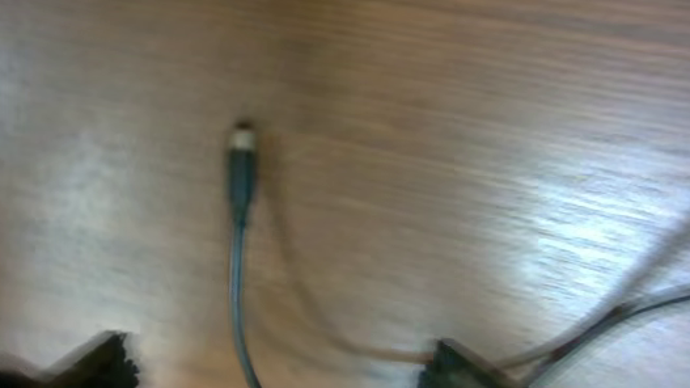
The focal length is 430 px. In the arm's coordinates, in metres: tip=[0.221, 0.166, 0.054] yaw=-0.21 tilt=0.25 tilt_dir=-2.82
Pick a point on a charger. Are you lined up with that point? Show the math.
Charger: at (244, 181)
Where the gripper would land: (324, 206)
Offset right in the picture ≈ -0.027 m
Offset up in the picture ≈ 0.010 m
Picture right, in the arm's axes = (cos(yaw), sin(yaw)) = (cos(-0.21), sin(-0.21)) = (0.978, -0.208)
Picture up, in the arm's axes = (-sin(yaw), cos(yaw)) = (0.208, 0.978)
Move = offset right · picture right + offset up · picture up = -0.027 · (0.978, -0.208) + 0.010 · (0.208, 0.978) = (-0.024, 0.015) m
Target = tip + move = (0.221, 0.166) + (-0.024, 0.015) = (0.197, 0.181) m
Distance to move = √((-0.024)² + 0.015²) = 0.028 m
Lined up (within 0.02 m)? 0.028 ≥ 0.02, so no
